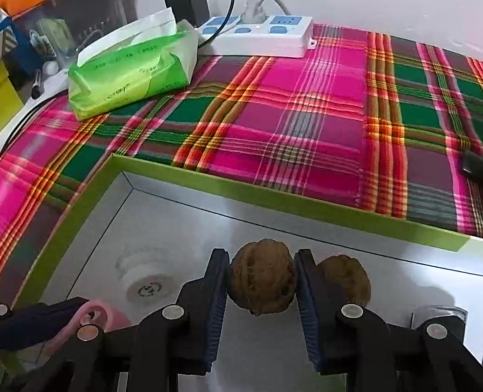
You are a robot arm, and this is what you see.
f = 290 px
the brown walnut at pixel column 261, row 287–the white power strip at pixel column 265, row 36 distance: 26 cm
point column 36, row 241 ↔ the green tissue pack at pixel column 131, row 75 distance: 17 cm
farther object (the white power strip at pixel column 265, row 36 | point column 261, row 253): the white power strip at pixel column 265, row 36
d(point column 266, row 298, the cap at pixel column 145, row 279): 6 cm
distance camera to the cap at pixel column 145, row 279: 12 cm
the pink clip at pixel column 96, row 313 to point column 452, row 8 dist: 48 cm
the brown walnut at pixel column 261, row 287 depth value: 10 cm
